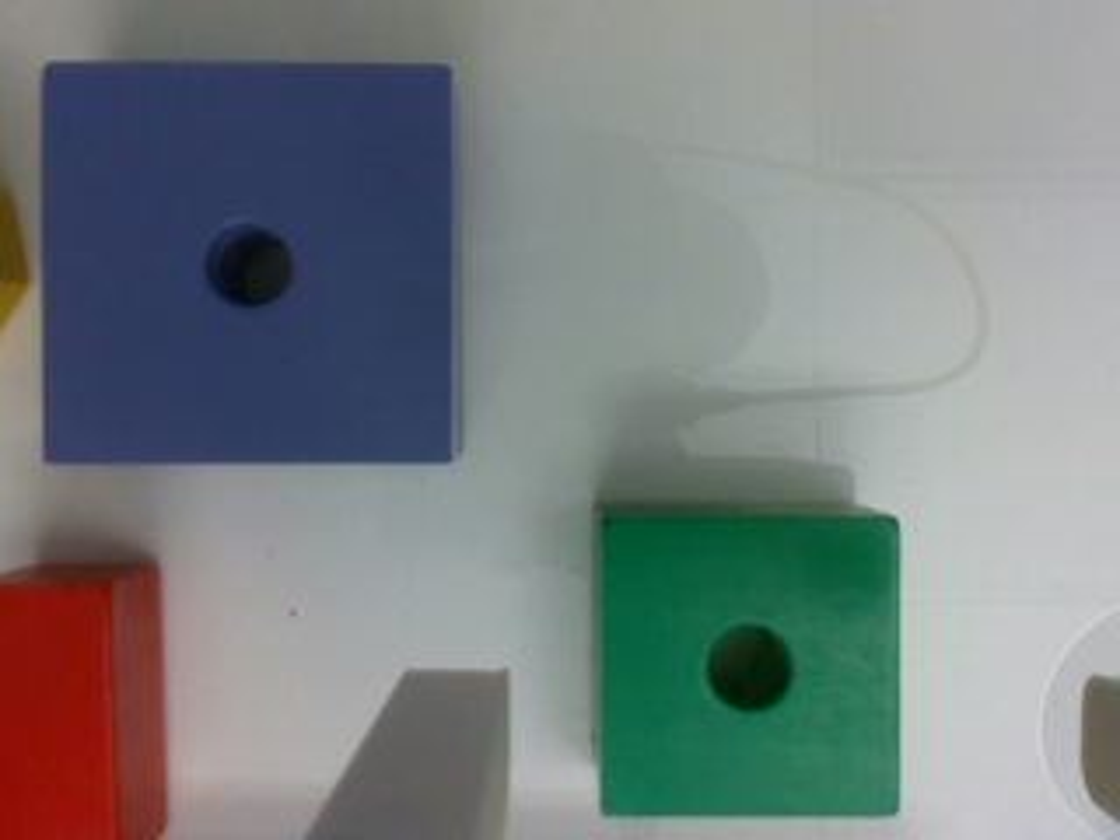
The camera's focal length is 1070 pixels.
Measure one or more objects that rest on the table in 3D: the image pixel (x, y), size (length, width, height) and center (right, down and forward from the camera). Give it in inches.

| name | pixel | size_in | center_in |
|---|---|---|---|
| green square block | [750, 659] | [2.4, 2.3, 1.2] | [1.5, 1.9, 9.0] |
| blue square block | [246, 264] | [3.1, 3.1, 1.2] | [-2.4, -1.2, 8.9] |

